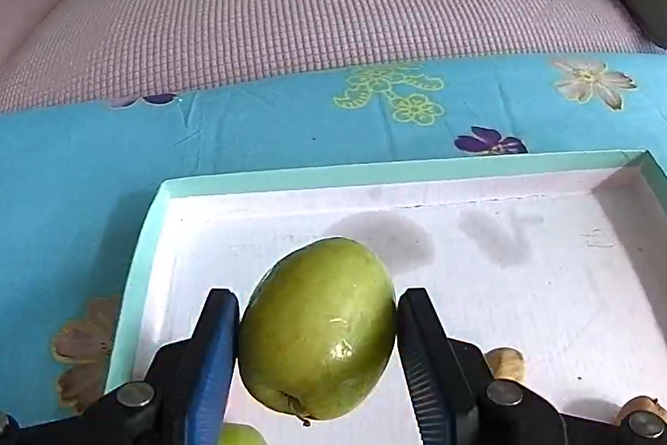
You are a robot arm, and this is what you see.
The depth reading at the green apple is 10.3 cm.
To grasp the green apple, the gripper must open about 3.6 cm.
